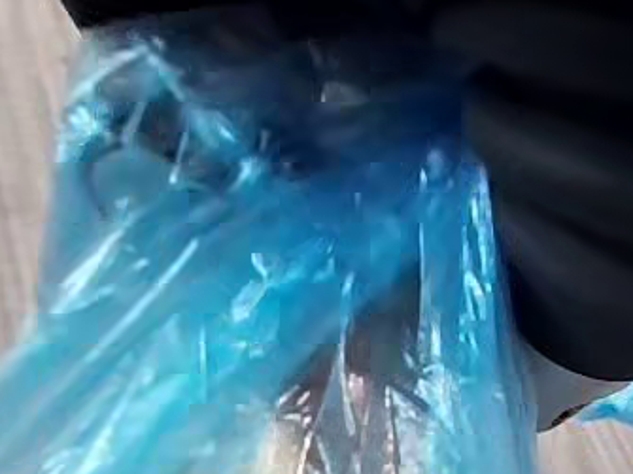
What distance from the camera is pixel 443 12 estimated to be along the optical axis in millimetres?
68

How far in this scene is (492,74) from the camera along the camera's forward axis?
7.7 centimetres

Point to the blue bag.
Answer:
[250, 371]

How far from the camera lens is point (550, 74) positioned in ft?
0.233

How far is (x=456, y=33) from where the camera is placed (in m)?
0.068

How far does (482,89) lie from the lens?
0.080 metres

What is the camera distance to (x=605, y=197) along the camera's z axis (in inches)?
3.03
